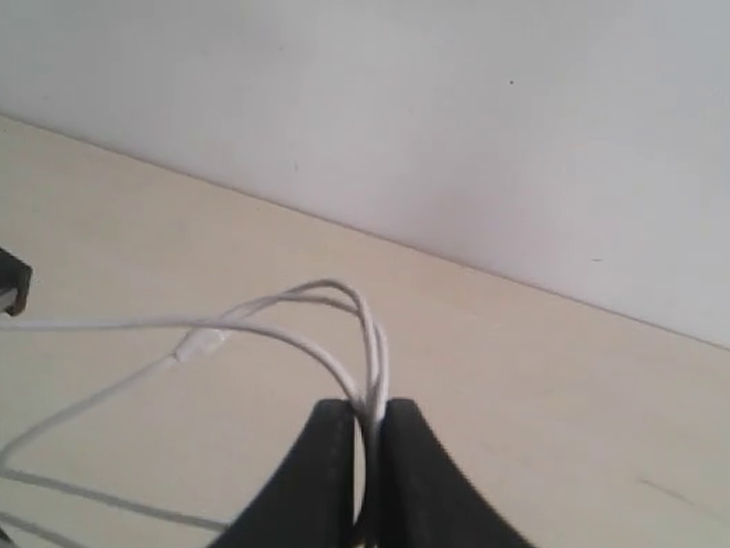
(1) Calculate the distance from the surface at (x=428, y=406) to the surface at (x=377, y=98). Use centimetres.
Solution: Estimated: 22.8 centimetres.
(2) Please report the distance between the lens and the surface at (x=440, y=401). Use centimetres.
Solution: Close to 48.2 centimetres.
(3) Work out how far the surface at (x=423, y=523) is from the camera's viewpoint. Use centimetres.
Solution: That's 7.9 centimetres.
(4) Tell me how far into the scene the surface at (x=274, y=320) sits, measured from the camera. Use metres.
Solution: It's roughly 0.522 metres from the lens.
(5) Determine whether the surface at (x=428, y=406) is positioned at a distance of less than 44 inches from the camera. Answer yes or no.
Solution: Yes
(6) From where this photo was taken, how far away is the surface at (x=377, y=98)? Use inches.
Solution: About 20.1 inches.
